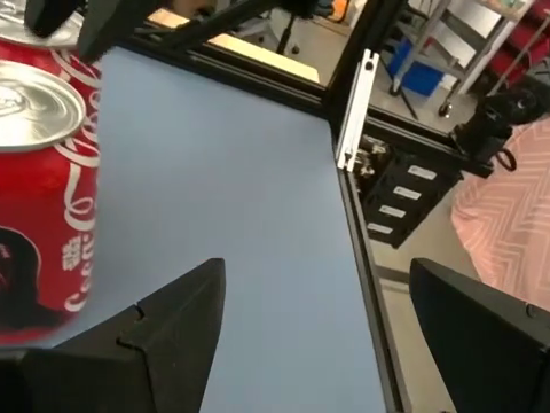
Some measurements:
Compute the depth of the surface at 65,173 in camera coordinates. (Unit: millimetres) 136
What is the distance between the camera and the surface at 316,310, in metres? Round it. 0.27
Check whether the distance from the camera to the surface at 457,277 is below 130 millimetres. yep
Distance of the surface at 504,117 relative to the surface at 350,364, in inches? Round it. 18
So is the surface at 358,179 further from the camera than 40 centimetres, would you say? yep
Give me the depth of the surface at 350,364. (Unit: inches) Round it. 10
